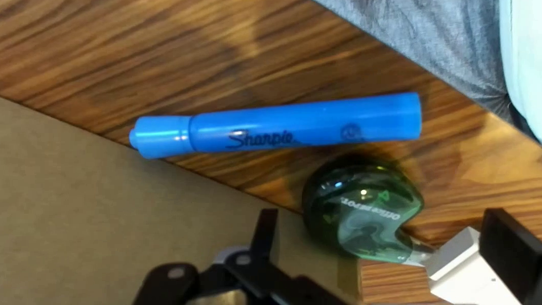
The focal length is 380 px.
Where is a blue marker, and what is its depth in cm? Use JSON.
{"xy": [297, 124], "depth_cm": 14.8}
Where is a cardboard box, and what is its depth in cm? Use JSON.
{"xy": [81, 209], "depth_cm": 14.2}
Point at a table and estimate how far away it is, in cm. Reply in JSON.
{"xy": [497, 167], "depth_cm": 17.1}
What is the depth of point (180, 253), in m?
0.147
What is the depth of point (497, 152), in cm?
16.6
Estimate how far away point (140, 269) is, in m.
0.134
